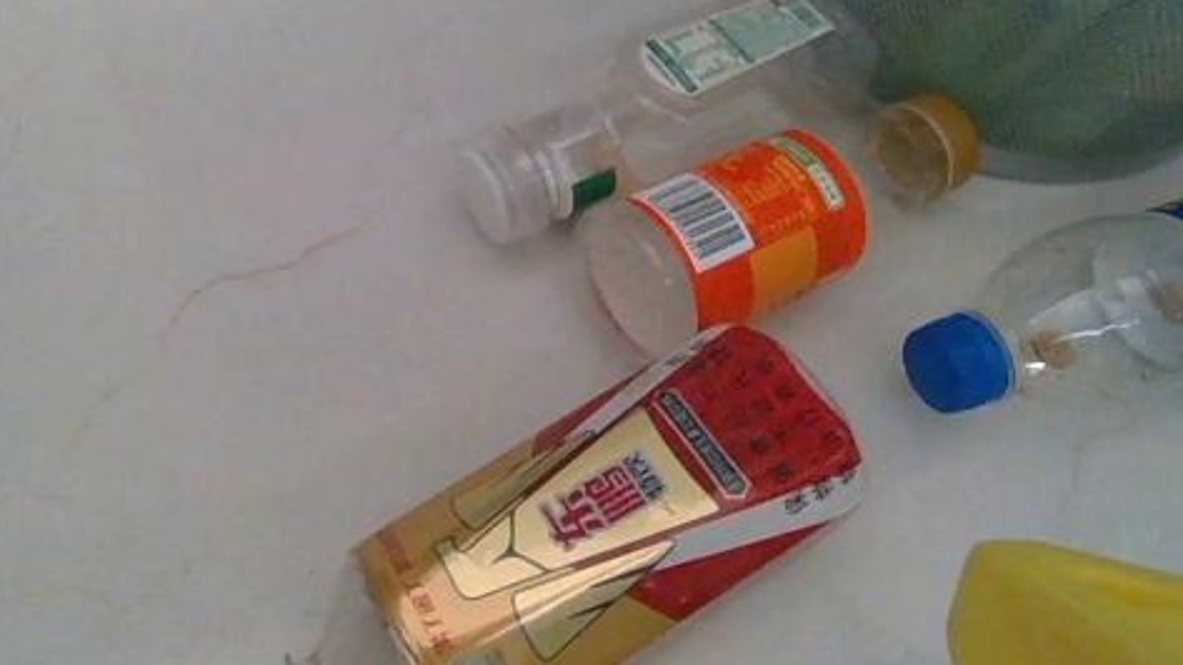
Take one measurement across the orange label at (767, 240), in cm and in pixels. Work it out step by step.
Real size ~ 5.2 cm
Opposite edges: (725, 156), (794, 294)
Size in the image = sqrt((794 - 725)**2 + (294 - 156)**2) = 154 px
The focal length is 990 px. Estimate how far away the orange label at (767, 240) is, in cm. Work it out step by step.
Distance from the camera = focal length * real size / size in the image = 990 * 5.2 / 154 = 33.4 cm
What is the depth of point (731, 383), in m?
0.282
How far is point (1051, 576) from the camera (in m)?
0.081
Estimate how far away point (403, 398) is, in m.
0.349
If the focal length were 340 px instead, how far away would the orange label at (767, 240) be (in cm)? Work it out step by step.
Distance from the camera = focal length * real size / size in the image = 340 * 5.2 / 154 = 11.5 cm
